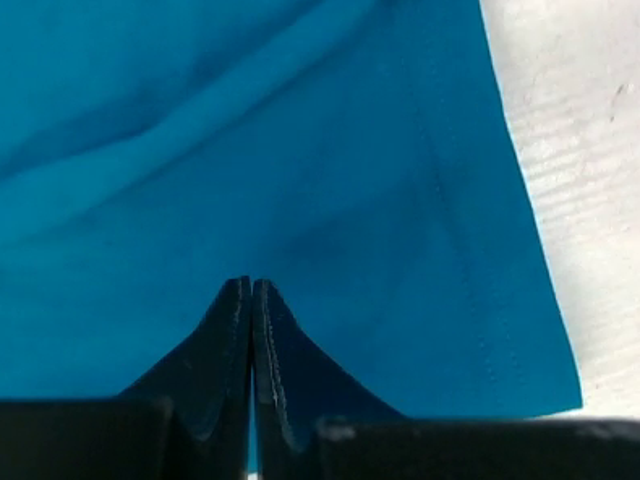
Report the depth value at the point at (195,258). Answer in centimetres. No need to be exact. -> 17 centimetres
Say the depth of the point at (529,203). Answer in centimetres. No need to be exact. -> 17 centimetres
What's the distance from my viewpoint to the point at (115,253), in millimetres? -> 173 millimetres
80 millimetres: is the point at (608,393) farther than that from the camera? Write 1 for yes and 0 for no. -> 1
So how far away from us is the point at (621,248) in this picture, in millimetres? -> 172 millimetres
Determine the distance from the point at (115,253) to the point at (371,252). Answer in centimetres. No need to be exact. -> 7 centimetres
